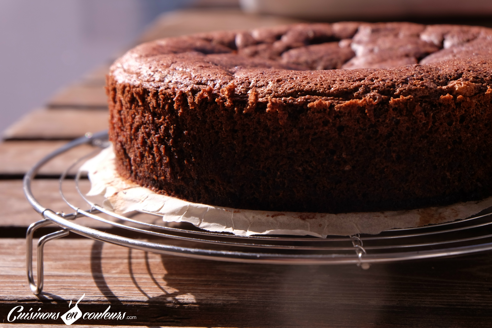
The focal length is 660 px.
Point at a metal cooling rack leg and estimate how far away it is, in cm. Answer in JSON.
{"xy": [39, 253], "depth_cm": 31.5}
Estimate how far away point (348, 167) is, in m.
0.315
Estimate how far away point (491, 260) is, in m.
0.327
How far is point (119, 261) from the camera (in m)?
0.336
